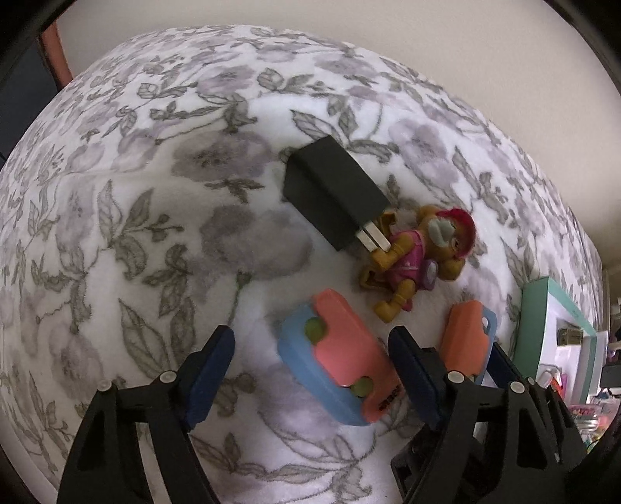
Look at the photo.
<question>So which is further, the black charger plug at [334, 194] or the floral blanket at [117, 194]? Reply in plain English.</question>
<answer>Farther: the floral blanket</answer>
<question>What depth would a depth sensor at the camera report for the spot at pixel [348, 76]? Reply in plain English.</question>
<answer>It's 19.3 centimetres away.</answer>
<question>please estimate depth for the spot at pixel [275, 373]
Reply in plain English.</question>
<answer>It's 11.5 centimetres away.</answer>
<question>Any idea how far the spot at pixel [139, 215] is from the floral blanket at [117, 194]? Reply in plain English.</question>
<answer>They're about 3.4 centimetres apart.</answer>
